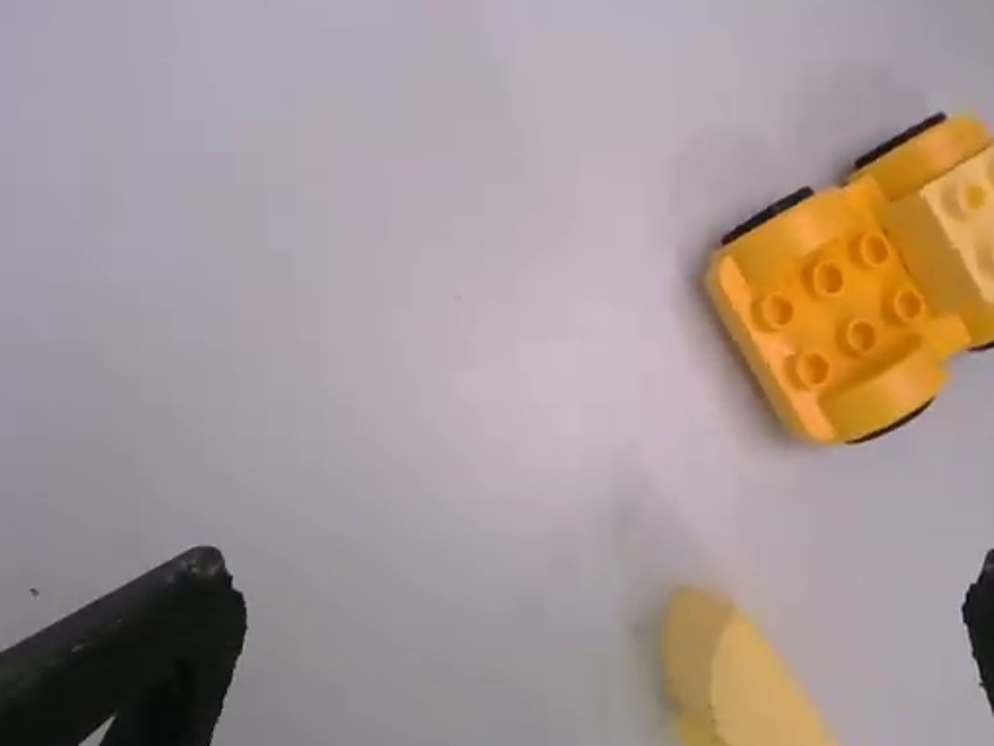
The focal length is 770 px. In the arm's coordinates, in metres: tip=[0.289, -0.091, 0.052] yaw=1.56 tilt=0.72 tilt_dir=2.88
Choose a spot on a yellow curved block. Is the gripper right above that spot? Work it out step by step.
Yellow curved block: pixel (746, 721)
Going straight down, the gripper lands at: (519, 551)
Gap right in the picture: about 0.046 m
Gap up in the picture: about -0.035 m
Picture right, in the arm's axes = (cos(yaw), sin(yaw)) = (cos(1.56), sin(1.56)) = (0.011, 1.000)
Picture up, in the arm's axes = (-sin(yaw), cos(yaw)) = (-1.000, 0.011)
Move = gap right * picture right + gap up * picture up = 0.046 * (0.011, 1.000) + (-0.035) * (-1.000, 0.011) = (0.036, 0.046) m
New position = tip + move = (0.289, -0.091) + (0.036, 0.046) = (0.325, -0.045) m
Distance to move = sqrt(0.036^2 + 0.046^2) = 0.058 m
Lined up (within 0.02 m)? 0.058 >= 0.02, so no
